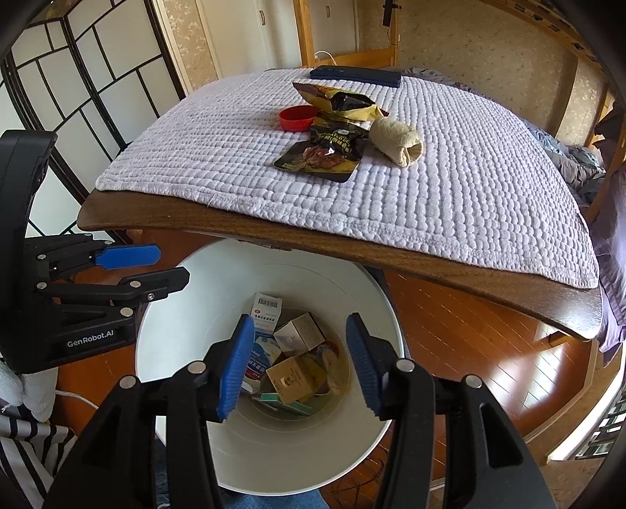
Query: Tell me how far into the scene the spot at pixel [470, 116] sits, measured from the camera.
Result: 9.4 inches
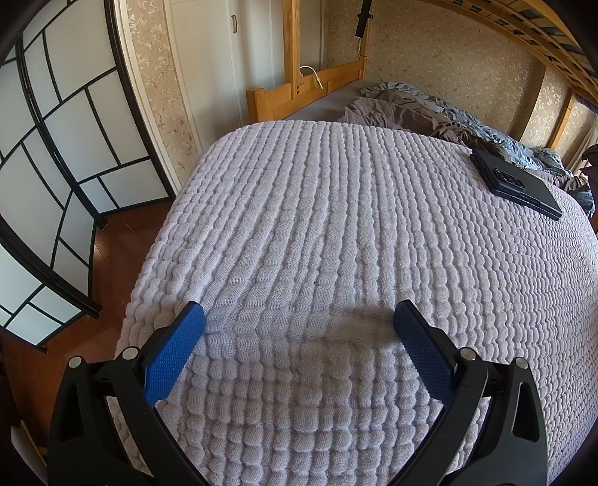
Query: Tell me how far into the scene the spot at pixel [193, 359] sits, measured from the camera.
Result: 3.7 inches
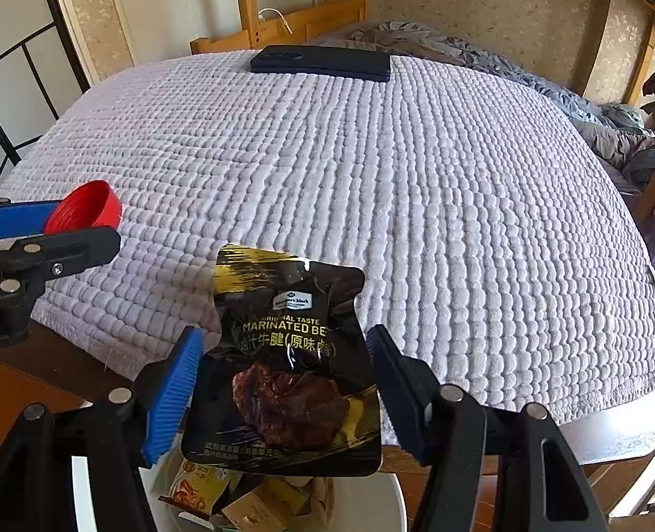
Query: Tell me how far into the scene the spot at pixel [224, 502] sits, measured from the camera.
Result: 10.3 inches
